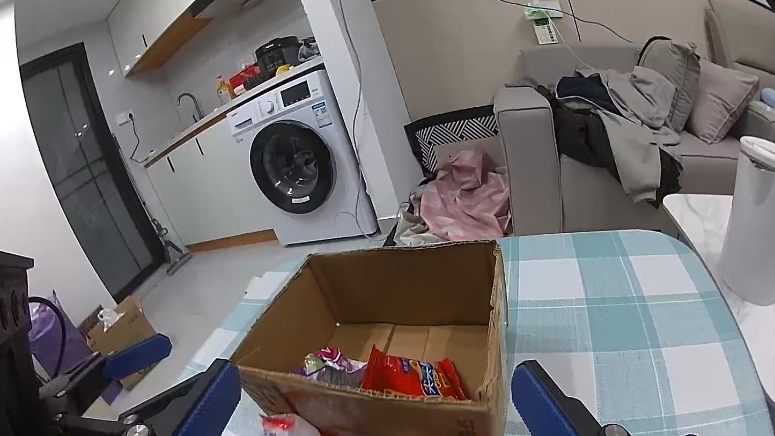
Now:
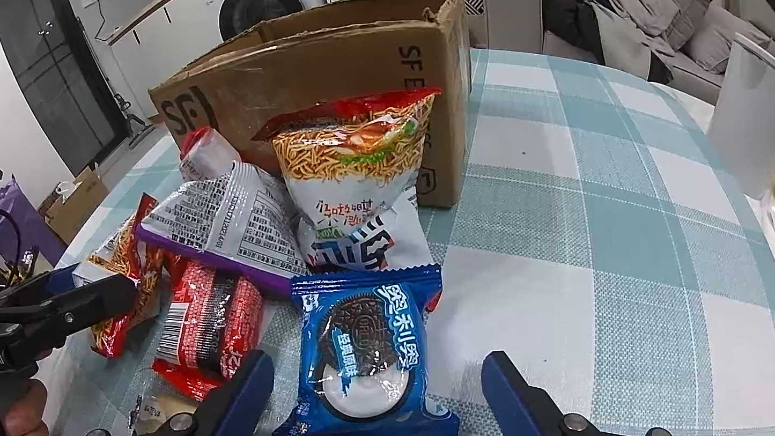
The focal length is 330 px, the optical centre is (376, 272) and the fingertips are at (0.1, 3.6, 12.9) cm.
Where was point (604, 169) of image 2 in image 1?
[621, 402]
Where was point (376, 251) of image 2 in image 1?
out of view
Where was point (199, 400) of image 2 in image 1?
out of view
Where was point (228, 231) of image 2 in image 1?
out of view
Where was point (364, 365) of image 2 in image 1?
out of view
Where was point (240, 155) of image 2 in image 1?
[319, 433]
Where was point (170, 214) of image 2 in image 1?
out of view
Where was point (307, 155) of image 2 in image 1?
out of view
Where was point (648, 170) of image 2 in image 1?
[659, 388]
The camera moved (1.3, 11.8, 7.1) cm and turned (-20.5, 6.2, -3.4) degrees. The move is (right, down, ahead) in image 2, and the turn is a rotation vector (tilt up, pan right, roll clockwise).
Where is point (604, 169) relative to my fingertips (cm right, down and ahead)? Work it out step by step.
In image 1: (621, 402)
Lens distortion: too large to triangulate
Depth ~ 20.0 cm
Right of the camera ~ 17.5 cm
Down from the camera ~ -7.9 cm
Offset = (right, down, depth) - fingertips = (17.5, -7.9, 20.0) - (0.1, 3.6, 12.9) = (17.4, -11.5, 7.1) cm
Between the fingers? no
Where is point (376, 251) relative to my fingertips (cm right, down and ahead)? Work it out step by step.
In image 1: out of view, so can't triangulate
Depth ~ 14.7 cm
Right of the camera = (x - centre x) * depth / focal length = (376 - 376) * 14.7 / 330 = 0.0 cm
Down from the camera = (y - centre y) * depth / focal length = (251 - 272) * 14.7 / 330 = -0.9 cm
Offset = (right, down, depth) - fingertips = (0.0, -0.9, 14.7) - (0.1, 3.6, 12.9) = (-0.1, -4.5, 1.8) cm
Between the fingers? no
